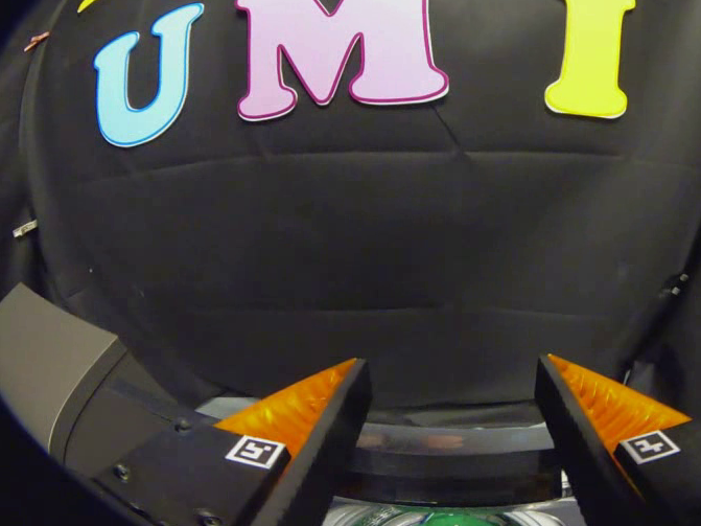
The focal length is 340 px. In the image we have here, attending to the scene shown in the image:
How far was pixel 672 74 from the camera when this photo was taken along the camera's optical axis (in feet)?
0.773

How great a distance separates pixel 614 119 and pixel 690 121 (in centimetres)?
13.7

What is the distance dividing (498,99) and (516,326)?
390 millimetres

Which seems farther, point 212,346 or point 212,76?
point 212,346

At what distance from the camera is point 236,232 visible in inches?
20.40

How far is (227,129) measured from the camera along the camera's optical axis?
45.0 centimetres

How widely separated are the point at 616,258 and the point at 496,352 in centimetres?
26.6

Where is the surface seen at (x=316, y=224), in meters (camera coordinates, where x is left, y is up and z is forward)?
(0.050, 0.061, 0.484)

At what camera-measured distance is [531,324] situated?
1.585 feet

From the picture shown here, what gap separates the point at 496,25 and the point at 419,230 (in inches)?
12.92

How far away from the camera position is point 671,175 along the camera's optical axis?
310 mm

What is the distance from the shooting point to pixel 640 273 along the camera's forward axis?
15.58 inches

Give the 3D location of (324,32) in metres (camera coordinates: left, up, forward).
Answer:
(0.060, 0.323, 0.342)

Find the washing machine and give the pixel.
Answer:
(445, 474)

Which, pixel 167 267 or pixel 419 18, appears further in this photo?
pixel 167 267

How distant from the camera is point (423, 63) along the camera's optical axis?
34.2cm

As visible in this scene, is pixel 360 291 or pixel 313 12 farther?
pixel 360 291

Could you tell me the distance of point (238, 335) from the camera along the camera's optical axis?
1.990 feet
